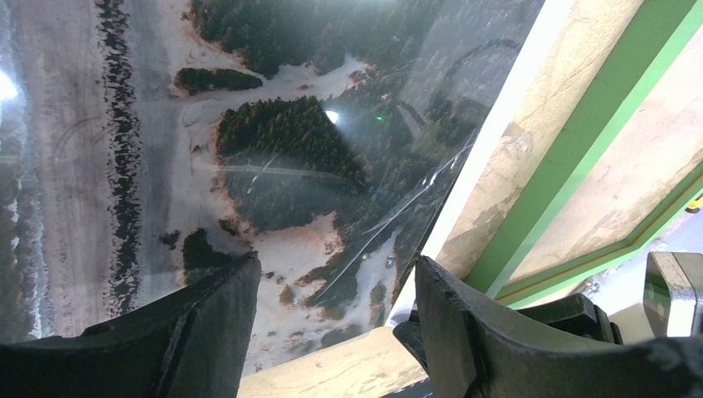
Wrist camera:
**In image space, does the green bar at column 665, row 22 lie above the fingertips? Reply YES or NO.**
YES.

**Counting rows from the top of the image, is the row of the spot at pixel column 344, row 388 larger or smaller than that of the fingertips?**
The row number is larger for the spot at pixel column 344, row 388.

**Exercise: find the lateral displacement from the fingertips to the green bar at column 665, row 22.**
5.6 in right, more or less.

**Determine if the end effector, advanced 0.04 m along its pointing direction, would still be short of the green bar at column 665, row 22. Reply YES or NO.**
YES

